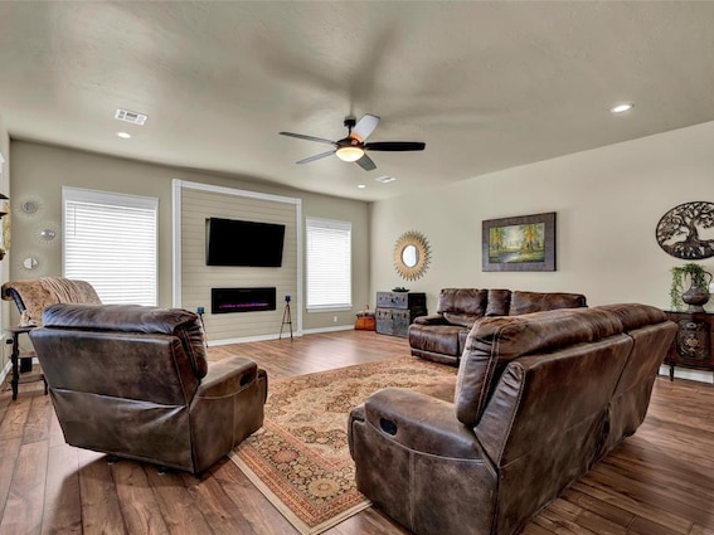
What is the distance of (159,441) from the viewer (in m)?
2.11

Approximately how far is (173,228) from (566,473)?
5.72m

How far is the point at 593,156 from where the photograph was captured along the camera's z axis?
17.2 feet

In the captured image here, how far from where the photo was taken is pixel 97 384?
6.92 ft

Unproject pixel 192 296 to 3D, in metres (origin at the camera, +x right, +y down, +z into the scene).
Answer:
(-2.68, 0.47, 5.97)

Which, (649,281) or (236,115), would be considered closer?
(236,115)

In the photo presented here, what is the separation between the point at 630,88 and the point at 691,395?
3026mm

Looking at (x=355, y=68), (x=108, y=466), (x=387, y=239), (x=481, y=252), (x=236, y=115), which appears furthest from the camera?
(x=387, y=239)

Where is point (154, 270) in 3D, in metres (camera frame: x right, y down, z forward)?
(-3.08, 0.04, 5.56)

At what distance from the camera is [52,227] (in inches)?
187

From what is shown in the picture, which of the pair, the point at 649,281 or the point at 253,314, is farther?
the point at 253,314

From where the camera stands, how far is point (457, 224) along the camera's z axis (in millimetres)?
6898

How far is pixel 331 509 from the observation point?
192 centimetres

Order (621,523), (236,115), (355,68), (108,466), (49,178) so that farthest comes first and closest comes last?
(49,178) > (236,115) > (355,68) > (108,466) > (621,523)

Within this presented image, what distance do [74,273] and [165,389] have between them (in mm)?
4040

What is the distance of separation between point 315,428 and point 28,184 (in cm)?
481

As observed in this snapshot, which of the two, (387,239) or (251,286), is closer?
(251,286)

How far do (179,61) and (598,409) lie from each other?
12.1 ft

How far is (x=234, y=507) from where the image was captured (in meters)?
1.90

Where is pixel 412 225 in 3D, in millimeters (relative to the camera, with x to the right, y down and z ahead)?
(1105, -845, 7717)

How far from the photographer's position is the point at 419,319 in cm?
561

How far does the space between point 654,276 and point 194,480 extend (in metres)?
5.34

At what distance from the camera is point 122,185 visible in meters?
5.32
